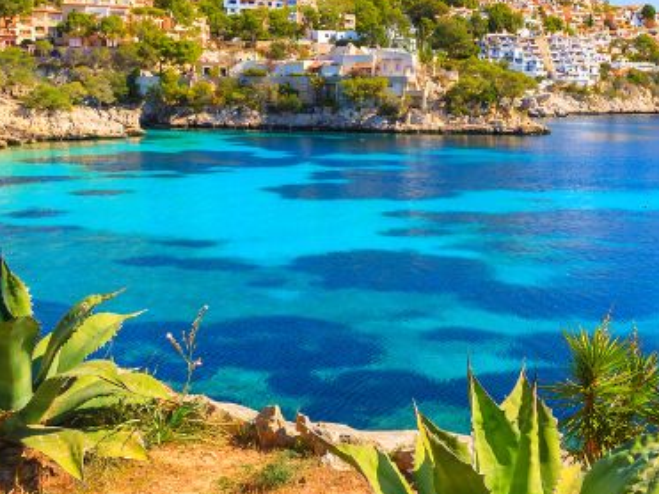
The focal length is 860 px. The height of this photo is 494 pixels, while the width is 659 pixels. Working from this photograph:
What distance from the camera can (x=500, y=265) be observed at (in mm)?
20796

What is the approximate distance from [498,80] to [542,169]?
88.1 feet

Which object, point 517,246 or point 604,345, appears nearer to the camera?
point 604,345

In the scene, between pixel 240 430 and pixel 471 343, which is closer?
pixel 240 430

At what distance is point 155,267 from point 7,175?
802 inches

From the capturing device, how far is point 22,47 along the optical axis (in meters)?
74.9

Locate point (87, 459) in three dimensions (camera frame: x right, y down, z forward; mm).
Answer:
(-1487, 1329, 5671)

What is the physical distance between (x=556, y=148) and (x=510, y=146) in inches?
120

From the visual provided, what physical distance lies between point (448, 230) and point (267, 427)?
2029 centimetres

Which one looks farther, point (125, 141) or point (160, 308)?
point (125, 141)

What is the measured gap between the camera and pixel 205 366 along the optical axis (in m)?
13.3

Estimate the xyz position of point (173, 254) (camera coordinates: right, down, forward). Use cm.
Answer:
(-382, 20, 2237)

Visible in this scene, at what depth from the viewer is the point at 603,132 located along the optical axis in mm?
68877

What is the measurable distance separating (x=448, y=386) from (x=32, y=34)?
72.6 metres

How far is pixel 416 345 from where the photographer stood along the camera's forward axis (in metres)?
14.4

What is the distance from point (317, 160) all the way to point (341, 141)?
12704 mm

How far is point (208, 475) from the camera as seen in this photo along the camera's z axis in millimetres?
5711

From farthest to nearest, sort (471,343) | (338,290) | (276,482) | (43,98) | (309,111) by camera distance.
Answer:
(309,111) > (43,98) > (338,290) > (471,343) > (276,482)

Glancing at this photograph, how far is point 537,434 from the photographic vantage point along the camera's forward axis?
10.5 feet

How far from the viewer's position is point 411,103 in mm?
66678

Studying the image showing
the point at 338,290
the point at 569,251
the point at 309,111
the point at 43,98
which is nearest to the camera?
the point at 338,290

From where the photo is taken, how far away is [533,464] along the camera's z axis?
3122 mm

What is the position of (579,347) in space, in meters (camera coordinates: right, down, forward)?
(1.97, 0.79, 6.61)
